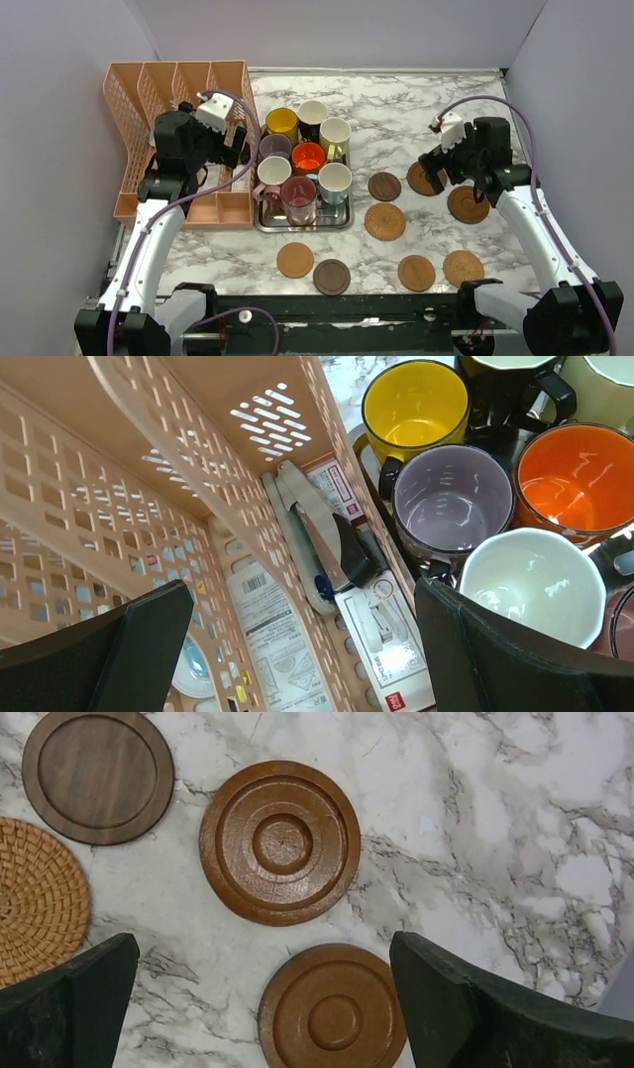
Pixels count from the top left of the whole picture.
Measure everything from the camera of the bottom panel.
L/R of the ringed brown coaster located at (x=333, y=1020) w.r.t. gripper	right
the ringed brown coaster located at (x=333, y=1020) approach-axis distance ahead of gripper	0.04 metres
